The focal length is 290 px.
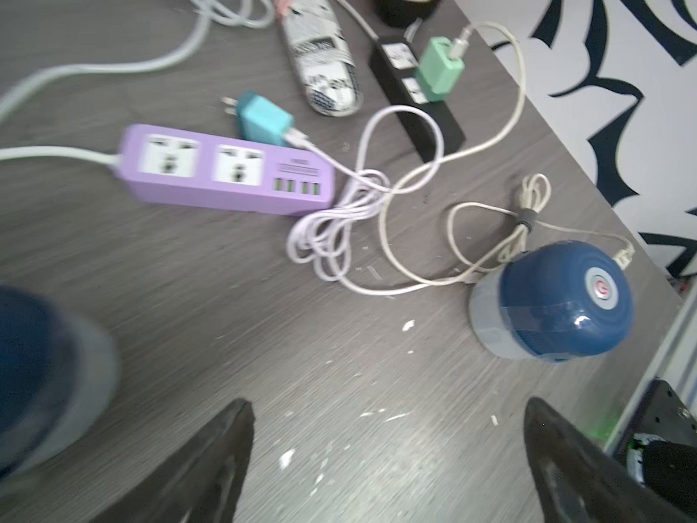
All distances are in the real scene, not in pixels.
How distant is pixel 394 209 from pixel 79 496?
0.982 feet

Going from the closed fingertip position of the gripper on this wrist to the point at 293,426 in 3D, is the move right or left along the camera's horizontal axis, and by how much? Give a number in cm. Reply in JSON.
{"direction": "left", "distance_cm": 5.1}

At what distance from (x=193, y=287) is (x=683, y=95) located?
1.981ft

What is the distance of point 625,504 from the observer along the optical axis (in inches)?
2.08

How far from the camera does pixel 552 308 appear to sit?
19.5cm

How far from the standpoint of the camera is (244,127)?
0.268 metres

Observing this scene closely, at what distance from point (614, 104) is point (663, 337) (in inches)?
12.47

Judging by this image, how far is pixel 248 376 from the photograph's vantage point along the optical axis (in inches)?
9.22

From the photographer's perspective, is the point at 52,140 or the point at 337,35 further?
the point at 337,35

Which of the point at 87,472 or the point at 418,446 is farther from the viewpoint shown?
the point at 418,446

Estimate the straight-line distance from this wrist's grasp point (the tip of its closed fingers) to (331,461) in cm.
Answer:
16.3

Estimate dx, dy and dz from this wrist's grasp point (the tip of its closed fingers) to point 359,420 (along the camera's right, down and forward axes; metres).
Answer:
(-0.001, 0.072, 0.144)

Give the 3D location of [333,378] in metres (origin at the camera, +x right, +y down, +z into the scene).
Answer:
(-0.010, 0.089, 0.246)

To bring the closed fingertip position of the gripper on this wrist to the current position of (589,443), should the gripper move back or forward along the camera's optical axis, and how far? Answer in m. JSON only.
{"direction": "back", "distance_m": 0.028}

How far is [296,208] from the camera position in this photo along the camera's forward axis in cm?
26.8

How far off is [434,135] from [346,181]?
11.1cm

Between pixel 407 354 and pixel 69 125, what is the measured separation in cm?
33.5

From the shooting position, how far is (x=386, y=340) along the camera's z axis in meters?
0.265

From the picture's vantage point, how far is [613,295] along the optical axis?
0.191 meters

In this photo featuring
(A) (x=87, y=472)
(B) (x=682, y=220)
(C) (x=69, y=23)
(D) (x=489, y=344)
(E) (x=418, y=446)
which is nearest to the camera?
(A) (x=87, y=472)

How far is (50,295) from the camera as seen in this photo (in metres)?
0.226

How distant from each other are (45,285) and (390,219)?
26.9cm

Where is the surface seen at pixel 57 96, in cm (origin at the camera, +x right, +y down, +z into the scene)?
(-23.9, -12.9, 26.9)

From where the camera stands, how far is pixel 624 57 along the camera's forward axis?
356mm

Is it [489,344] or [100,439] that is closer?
[100,439]

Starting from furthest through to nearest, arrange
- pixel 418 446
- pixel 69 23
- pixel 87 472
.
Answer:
pixel 69 23 > pixel 418 446 > pixel 87 472

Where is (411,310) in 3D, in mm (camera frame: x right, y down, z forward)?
(62, 44, 279)
